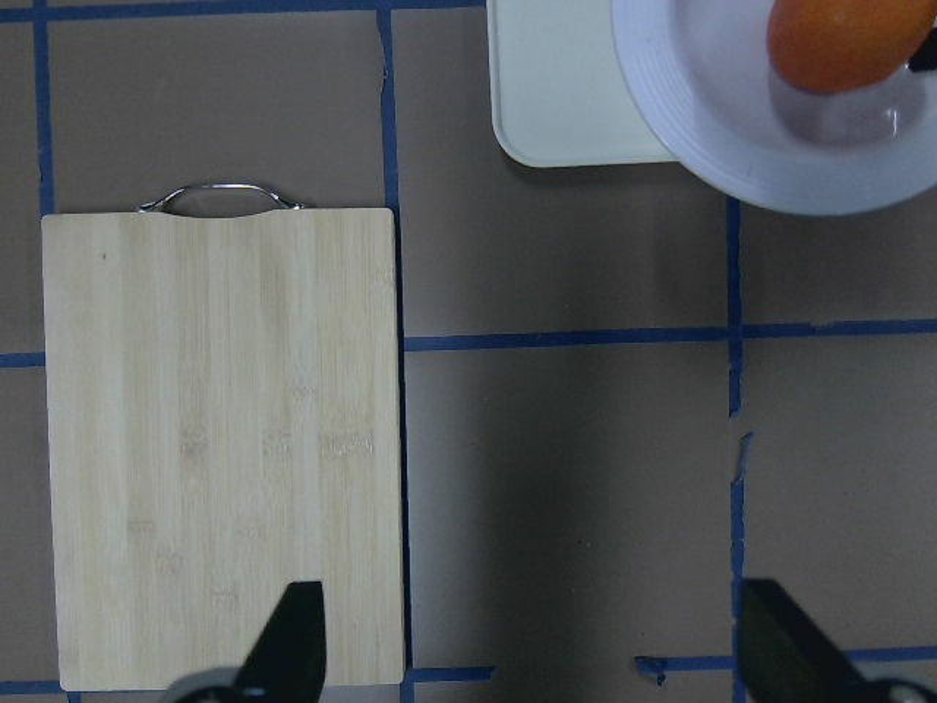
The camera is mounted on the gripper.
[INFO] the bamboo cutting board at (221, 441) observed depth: 47.4 centimetres
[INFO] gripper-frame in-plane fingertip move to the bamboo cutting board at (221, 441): left by 19.0 centimetres / down by 3.9 centimetres
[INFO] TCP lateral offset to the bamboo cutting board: left by 19.0 centimetres
